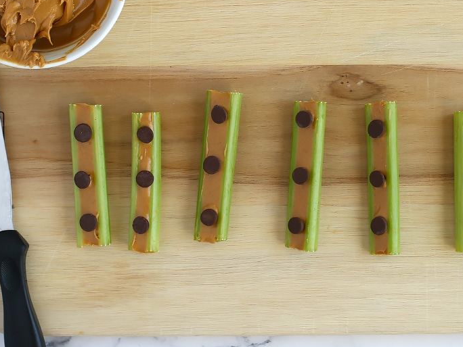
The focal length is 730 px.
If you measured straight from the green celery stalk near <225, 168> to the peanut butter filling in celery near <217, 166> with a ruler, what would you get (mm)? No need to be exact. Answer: 8
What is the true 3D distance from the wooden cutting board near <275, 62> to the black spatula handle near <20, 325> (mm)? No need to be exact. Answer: 225
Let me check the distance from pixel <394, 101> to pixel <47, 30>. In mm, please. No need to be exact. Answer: 214
